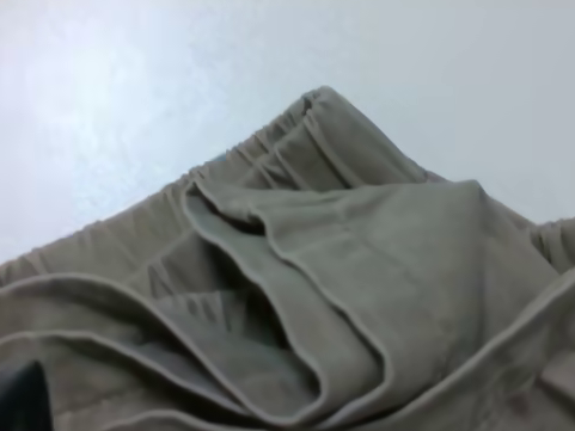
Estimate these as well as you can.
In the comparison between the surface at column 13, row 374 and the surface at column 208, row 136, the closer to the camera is the surface at column 13, row 374.
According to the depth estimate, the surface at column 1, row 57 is 23.2 centimetres from the camera.
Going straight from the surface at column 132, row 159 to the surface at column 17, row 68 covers 4.7 centimetres.
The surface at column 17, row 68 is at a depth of 23.1 centimetres.
